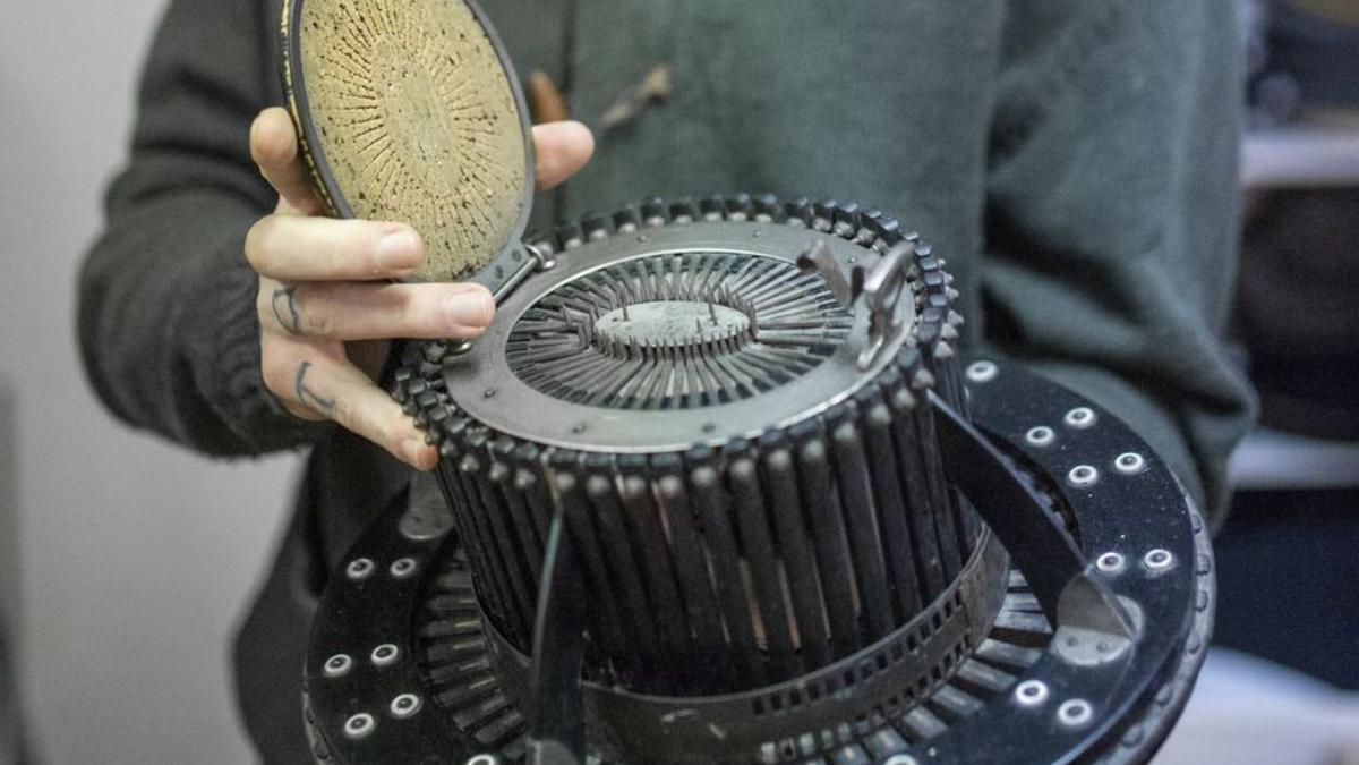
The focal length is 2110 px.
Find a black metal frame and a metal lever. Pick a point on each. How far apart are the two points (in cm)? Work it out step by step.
Black metal frame: pixel (999, 730), depth ≈ 69.6 cm
Metal lever: pixel (1027, 532), depth ≈ 72.6 cm
Offset across the image ≈ 6.5 cm
Depth offset = 72.6 - 69.6 = 3.0 cm
Distance = sqrt(offset across the image^2 + depth offset^2) = sqrt(6.5^2 + 3.0^2) = 7.2 cm
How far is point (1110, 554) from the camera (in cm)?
75.3
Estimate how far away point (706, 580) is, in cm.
70.0
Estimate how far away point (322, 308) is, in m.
0.785
